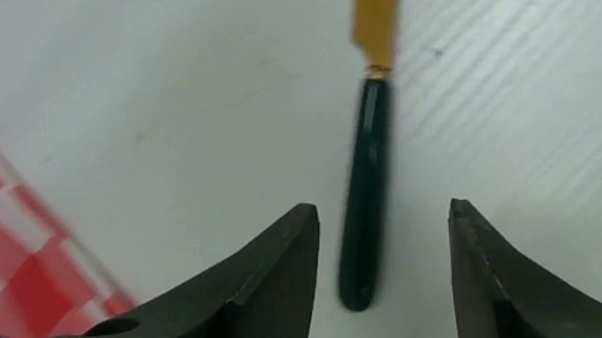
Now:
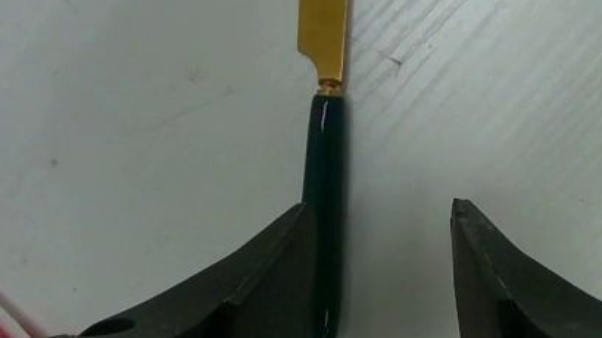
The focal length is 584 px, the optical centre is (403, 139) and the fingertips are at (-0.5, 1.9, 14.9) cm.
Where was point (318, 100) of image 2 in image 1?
[367, 84]
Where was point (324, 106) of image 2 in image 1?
[372, 89]
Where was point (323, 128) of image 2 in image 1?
[369, 109]
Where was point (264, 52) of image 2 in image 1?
[322, 44]
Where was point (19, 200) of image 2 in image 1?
[108, 168]
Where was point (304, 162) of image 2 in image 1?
[351, 140]
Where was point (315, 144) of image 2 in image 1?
[362, 122]
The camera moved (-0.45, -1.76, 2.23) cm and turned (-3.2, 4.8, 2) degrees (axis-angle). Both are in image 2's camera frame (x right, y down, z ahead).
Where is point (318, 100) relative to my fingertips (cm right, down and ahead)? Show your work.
In image 1: (367, 84)
Lens distortion: small
Corrected for the turn = (367, 84) rotated by (3.2, -4.8, -2) degrees = (315, 52)
Disparity in y = 52 - 100 = -48 px
Pixels from centre = 52 - 139 = -87 px
Depth = (focal length * move down - pixels from centre * move ahead) / disparity = (584 * (-1.76) - (-87) * 2.23) / (-48) = (-1027.84 - (-194.01)) / (-48) = -833.83 / (-48) = 17.4 cm
Right of the camera = (x - centre x) * depth / focal length = (318 - 403) * 17.4 / 584 = -2.5 cm
Down from the camera = (y - centre y) * depth / focal length = (100 - 139) * 17.4 / 584 = -1.2 cm
Offset = (right, down, depth) - fingertips = (-2.5, -1.2, 17.4) - (-0.5, 1.9, 14.9) = (-2.0, -3.1, 2.5) cm
If I closed now, would that point be between the fingertips? no
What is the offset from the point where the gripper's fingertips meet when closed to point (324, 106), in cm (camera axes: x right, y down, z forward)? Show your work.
In image 1: (372, 89)
Lens distortion: small
Corrected for the turn = (372, 89) rotated by (3.2, -4.8, -2) degrees = (320, 57)
Disparity in y = 57 - 106 = -49 px
Pixels from centre = 57 - 139 = -82 px
Depth = (focal length * move down - pixels from centre * move ahead) / disparity = (584 * (-1.76) - (-82) * 2.23) / (-49) = (-1027.84 - (-182.86)) / (-49) = -844.98 / (-49) = 17.2 cm
Right of the camera = (x - centre x) * depth / focal length = (324 - 403) * 17.2 / 584 = -2.3 cm
Down from the camera = (y - centre y) * depth / focal length = (106 - 139) * 17.2 / 584 = -1.0 cm
Offset = (right, down, depth) - fingertips = (-2.3, -1.0, 17.2) - (-0.5, 1.9, 14.9) = (-1.8, -2.9, 2.3) cm
If I closed now, would that point be between the fingertips? no
